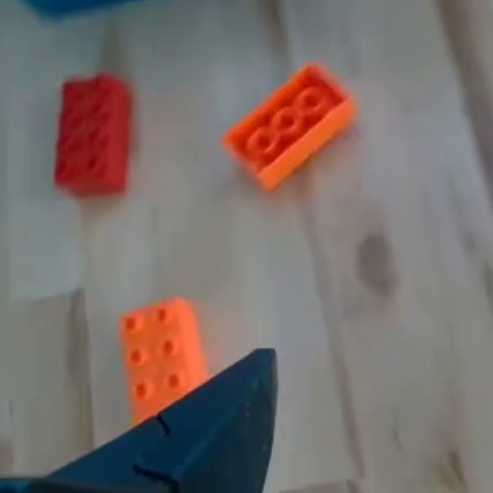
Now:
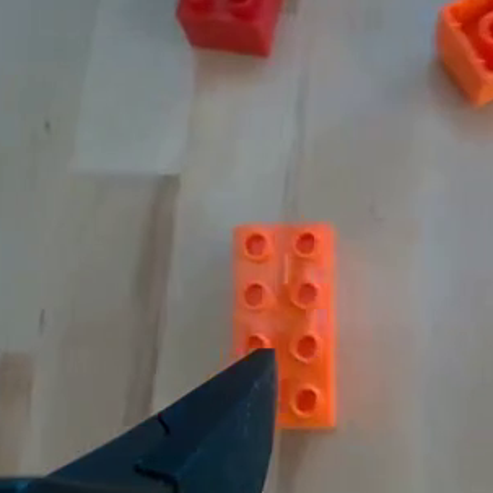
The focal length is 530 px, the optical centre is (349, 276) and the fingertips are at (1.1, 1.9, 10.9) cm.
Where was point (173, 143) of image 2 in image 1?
[75, 267]
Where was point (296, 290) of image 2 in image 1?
[161, 347]
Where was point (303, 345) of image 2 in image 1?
[171, 382]
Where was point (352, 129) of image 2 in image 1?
[189, 228]
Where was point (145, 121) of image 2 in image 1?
[54, 256]
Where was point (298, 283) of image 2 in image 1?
[161, 343]
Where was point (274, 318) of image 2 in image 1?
[149, 369]
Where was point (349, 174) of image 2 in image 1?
[192, 259]
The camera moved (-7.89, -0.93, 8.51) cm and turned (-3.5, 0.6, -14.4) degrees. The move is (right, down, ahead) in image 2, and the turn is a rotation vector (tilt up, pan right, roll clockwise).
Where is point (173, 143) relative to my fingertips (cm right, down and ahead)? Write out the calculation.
Same point in image 1: (75, 267)
Lens distortion: small
Corrected for the turn = (75, 267) rotated by (3.5, -0.6, 14.4) degrees = (81, 165)
Disparity in x = 81 − 173 = -92 px
Pixels from centre = 81 − 349 = -268 px
Depth = (focal length × move right − pixels from centre × move ahead) ÷ disparity = (530 × (-7.89) − (-268) × 8.51) ÷ (-92) = (-4181.7 − (-2280.68)) ÷ (-92) = -1901.02 ÷ (-92) = 20.7 cm
Right of the camera = (x − centre x) × depth ÷ focal length = (173 − 349) × 20.7 ÷ 530 = -6.9 cm
Down from the camera = (y − centre y) × depth ÷ focal length = (143 − 276) × 20.7 ÷ 530 = -5.2 cm
From the fingertips = (right, down, depth) − fingertips = (-6.9, -5.2, 20.7) − (1.1, 1.9, 10.9) = (-8.0, -7.1, 9.8) cm
Between the fingers? no
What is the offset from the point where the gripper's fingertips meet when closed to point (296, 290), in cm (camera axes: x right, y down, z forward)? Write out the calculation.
Same point in image 1: (161, 347)
Lens distortion: small
Corrected for the turn = (161, 347) rotated by (3.5, -0.6, 14.4) degrees = (148, 265)
Disparity in x = 148 − 296 = -148 px
Pixels from centre = 148 − 349 = -201 px
Depth = (focal length × move right − pixels from centre × move ahead) ÷ disparity = (530 × (-7.89) − (-201) × 8.51) ÷ (-148) = (-4181.7 − (-1710.51)) ÷ (-148) = -2471.19 ÷ (-148) = 16.7 cm
Right of the camera = (x − centre x) × depth ÷ focal length = (296 − 349) × 16.7 ÷ 530 = -1.7 cm
Down from the camera = (y − centre y) × depth ÷ focal length = (290 − 276) × 16.7 ÷ 530 = 0.4 cm
From the fingertips = (right, down, depth) − fingertips = (-1.7, 0.4, 16.7) − (1.1, 1.9, 10.9) = (-2.8, -1.5, 5.8) cm
Between the fingers? no
